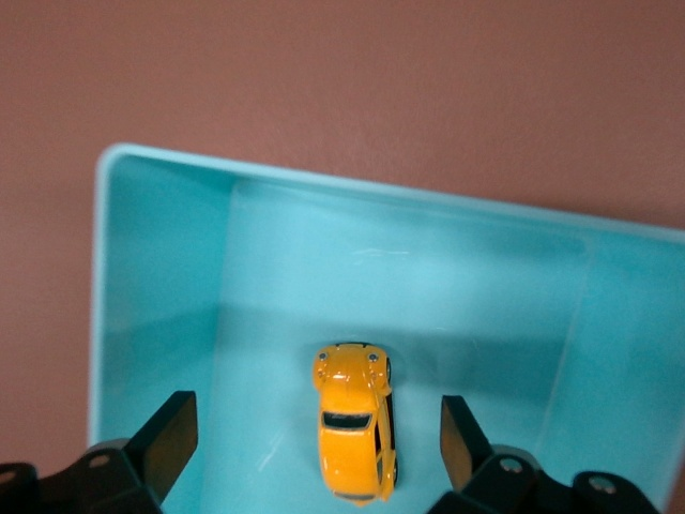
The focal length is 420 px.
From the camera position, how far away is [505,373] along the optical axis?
0.818 ft

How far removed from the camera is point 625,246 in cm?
20.3

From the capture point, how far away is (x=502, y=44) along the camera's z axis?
0.724 ft

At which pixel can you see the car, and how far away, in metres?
(356, 419), 0.232 metres

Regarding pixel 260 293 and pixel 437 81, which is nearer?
pixel 437 81

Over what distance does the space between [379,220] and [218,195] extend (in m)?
0.099

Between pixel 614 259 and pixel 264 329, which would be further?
pixel 264 329

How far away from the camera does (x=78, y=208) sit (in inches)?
11.53

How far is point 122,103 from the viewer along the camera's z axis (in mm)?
273

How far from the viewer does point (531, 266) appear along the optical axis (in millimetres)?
236

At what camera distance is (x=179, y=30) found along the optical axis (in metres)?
0.257

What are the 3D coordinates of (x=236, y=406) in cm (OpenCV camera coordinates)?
(-7.8, 10.3, 29.3)

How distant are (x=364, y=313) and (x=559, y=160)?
141 millimetres

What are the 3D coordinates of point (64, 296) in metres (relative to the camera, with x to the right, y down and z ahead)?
(-0.210, 0.026, 0.307)

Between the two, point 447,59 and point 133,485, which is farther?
point 447,59

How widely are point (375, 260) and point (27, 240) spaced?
0.857ft

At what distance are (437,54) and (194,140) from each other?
15.8cm

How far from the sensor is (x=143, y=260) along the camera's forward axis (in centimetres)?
20.6
